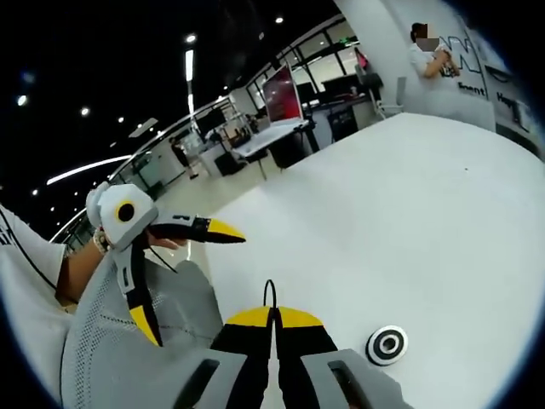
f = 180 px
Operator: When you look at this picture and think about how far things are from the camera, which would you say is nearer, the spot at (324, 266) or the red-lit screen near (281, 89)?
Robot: The spot at (324, 266) is nearer.
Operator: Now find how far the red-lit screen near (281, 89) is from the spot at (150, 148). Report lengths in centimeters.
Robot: Best guess: 458.8 centimetres.
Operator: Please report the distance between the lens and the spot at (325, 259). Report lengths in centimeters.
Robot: I'd say 24.6 centimetres.
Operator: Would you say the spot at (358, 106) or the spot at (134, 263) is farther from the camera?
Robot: The spot at (358, 106) is farther.
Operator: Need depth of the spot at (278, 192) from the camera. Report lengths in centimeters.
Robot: I'd say 46.0 centimetres.
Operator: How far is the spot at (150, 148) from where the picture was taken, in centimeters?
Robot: Roughly 357.5 centimetres.
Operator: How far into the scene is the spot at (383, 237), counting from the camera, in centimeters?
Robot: 22.6 centimetres from the camera.
